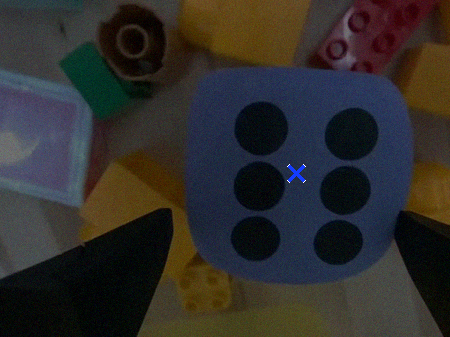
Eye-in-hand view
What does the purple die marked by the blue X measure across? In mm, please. I'd estimate 76 mm.
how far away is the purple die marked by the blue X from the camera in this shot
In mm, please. I'd estimate 101 mm.
